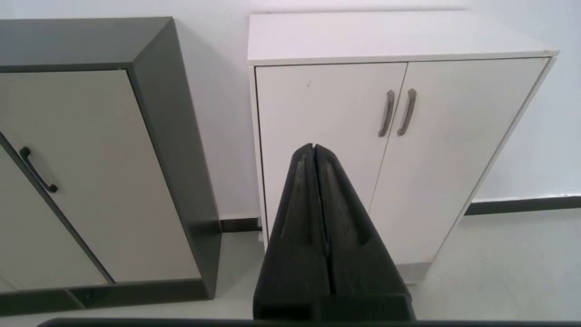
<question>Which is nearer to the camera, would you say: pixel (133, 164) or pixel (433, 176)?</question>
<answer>pixel (133, 164)</answer>
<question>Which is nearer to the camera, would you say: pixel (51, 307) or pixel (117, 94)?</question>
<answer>pixel (117, 94)</answer>
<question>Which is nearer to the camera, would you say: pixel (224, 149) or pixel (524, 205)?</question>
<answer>pixel (224, 149)</answer>
